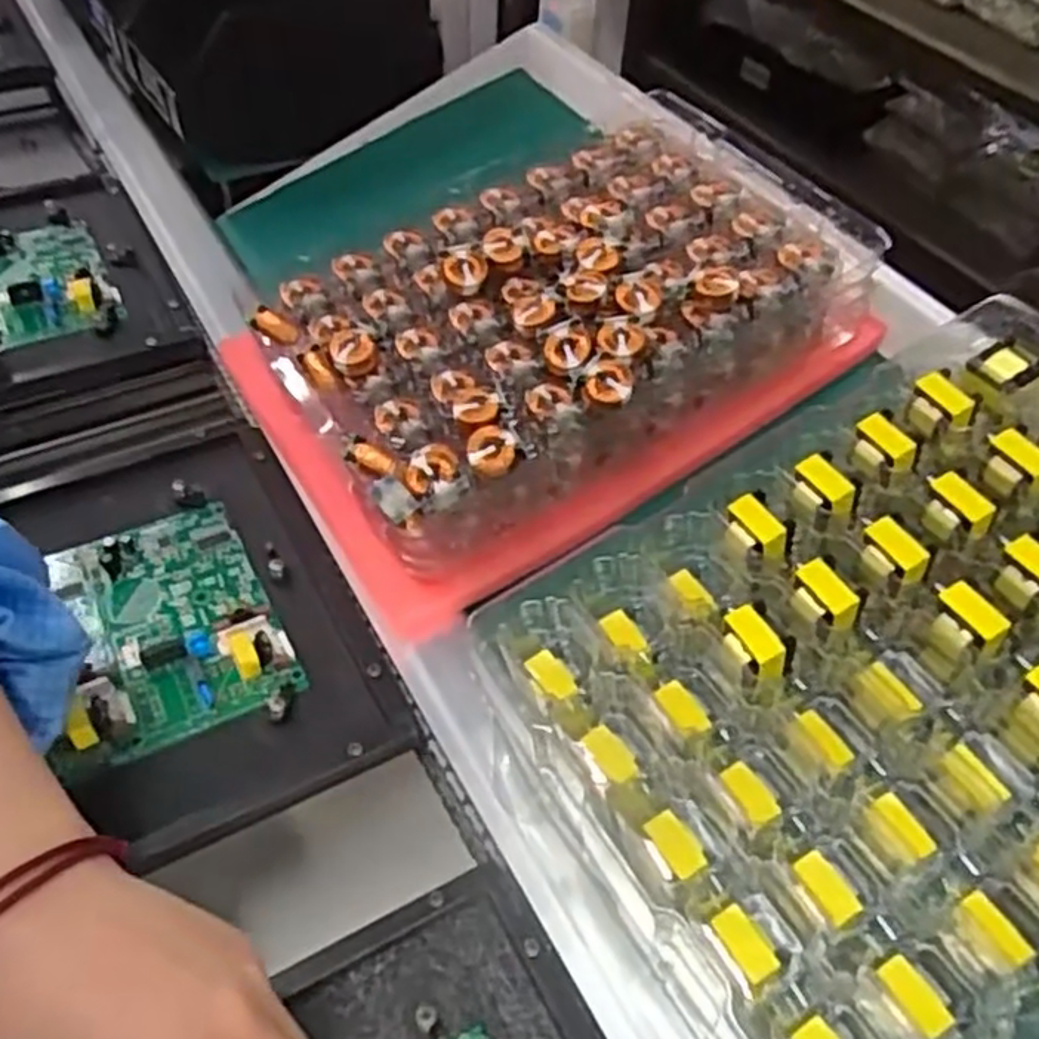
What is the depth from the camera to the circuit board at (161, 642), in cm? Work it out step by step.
Edge pixels: (52, 753), (308, 680)
True size across the line of sight ≈ 13.6 cm
Size in the image = √((308 − 52)² + (753 − 680)²) = 266 px
Focal length ≈ 920 px
Depth = focal length × true size / size in the image = 920 × 13.6 / 266 = 47.0 cm
